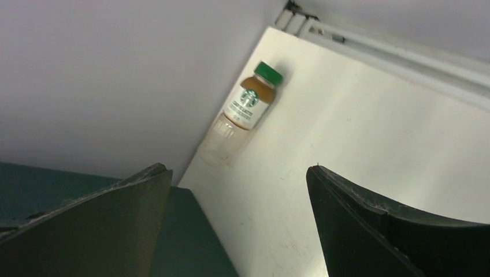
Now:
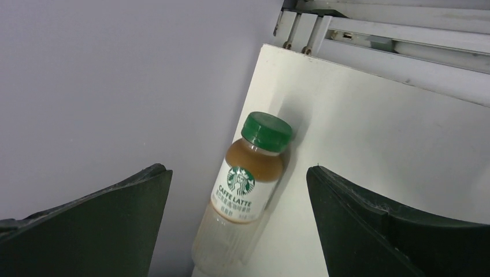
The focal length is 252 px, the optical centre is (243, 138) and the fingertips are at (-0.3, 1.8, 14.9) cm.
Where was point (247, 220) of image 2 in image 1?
[246, 127]
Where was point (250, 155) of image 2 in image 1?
[258, 84]
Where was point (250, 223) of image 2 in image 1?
[246, 130]
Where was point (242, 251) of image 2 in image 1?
[236, 149]
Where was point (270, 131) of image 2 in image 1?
[273, 72]
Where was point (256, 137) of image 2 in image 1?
[264, 75]
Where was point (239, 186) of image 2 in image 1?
[248, 101]
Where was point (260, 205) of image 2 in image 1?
[256, 118]
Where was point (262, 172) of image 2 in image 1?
[263, 95]
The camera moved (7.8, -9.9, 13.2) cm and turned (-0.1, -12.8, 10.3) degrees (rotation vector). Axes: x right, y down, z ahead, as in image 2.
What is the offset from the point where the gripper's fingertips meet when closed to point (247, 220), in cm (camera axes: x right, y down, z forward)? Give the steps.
In image 1: (246, 127)
Lens distortion: small
With the camera's turn undone = (246, 127) rotated by (0.1, 12.8, -10.3) degrees = (301, 121)
Shift in y = 121 - 220 = -99 px
Pixels from centre = 121 - 138 = -17 px
Depth = (focal length * move down - pixels from centre * move ahead) / shift = (252 * (-9.9) - (-17) * 13.2) / (-99) = (-2494.8 - (-224.4)) / (-99) = -2270.4 / (-99) = 22.9 cm
Right of the camera: about 0.4 cm
Down from the camera: about 7.6 cm
Offset = (right, down, depth) - fingertips = (0.4, 7.6, 22.9) - (-0.3, 1.8, 14.9) = (0.7, 5.8, 8.0) cm
Between the fingers? no
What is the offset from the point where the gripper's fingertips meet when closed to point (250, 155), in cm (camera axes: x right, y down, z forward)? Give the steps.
In image 1: (258, 84)
Lens distortion: small
With the camera's turn undone = (258, 84) rotated by (0.1, 12.8, -10.3) degrees = (305, 75)
Shift in y = 75 - 155 = -80 px
Pixels from centre = 75 - 138 = -63 px
Depth = (focal length * move down - pixels from centre * move ahead) / shift = (252 * (-9.9) - (-63) * 13.2) / (-80) = (-2494.8 - (-831.6)) / (-80) = -1663.2 / (-80) = 20.8 cm
Right of the camera = (x - centre x) * depth / focal length = (250 - 243) * 20.8 / 252 = 0.6 cm
Down from the camera = (y - centre y) * depth / focal length = (155 - 138) * 20.8 / 252 = 1.4 cm
Offset = (right, down, depth) - fingertips = (0.6, 1.4, 20.8) - (-0.3, 1.8, 14.9) = (0.9, -0.4, 5.9) cm
Between the fingers? no
